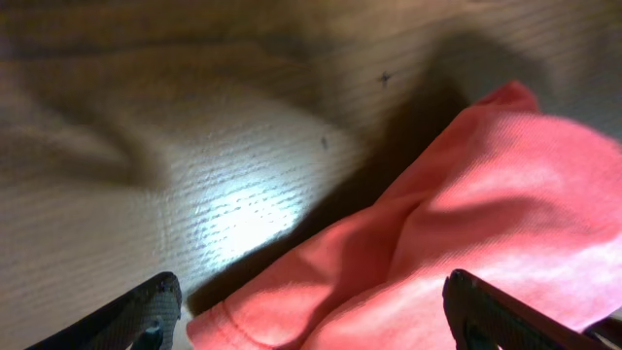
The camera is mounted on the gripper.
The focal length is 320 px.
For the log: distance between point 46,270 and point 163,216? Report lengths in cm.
4.7
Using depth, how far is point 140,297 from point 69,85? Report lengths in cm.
7.7
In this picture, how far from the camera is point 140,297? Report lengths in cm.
7.6
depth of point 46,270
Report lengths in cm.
12.0
